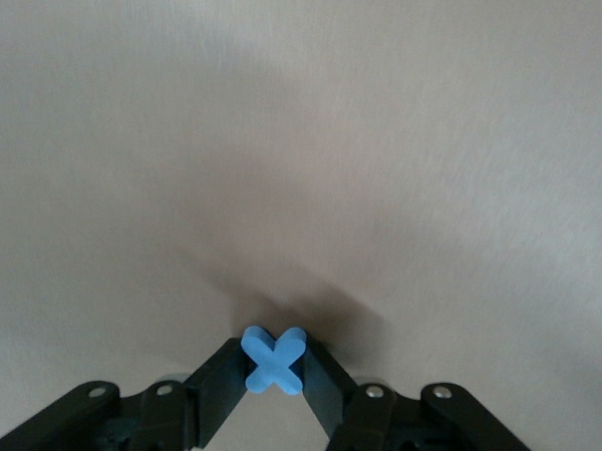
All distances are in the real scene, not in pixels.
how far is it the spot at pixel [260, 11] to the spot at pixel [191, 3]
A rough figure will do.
About 2 centimetres apart.

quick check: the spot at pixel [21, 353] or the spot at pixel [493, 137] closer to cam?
Should be the spot at pixel [493, 137].

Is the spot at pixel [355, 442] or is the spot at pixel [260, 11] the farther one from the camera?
The farther one is the spot at pixel [260, 11].

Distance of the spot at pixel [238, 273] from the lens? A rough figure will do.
Roughly 15 centimetres from the viewpoint.

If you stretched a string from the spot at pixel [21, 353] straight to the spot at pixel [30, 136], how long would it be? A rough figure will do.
The distance is about 9 centimetres.

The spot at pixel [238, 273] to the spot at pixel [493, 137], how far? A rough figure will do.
Roughly 10 centimetres.

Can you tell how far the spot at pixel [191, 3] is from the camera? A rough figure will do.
The depth is 13 centimetres.

